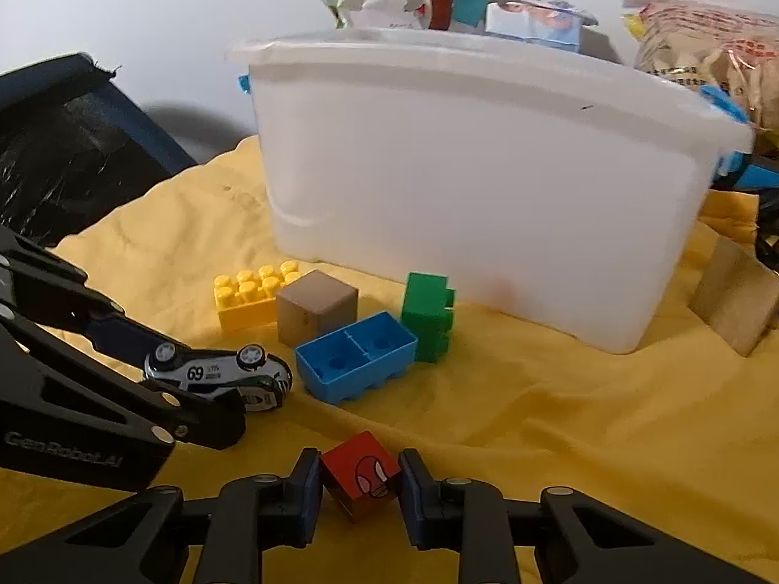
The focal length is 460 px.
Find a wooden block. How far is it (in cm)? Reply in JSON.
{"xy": [359, 479], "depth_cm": 12.8}
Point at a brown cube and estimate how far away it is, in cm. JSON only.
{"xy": [318, 302], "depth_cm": 21.4}
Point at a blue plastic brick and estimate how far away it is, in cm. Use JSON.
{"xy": [339, 364], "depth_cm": 20.0}
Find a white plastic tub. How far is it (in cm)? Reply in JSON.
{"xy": [546, 179], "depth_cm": 18.7}
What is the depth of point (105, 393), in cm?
12.0
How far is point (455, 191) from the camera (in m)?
0.214
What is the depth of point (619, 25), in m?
0.423
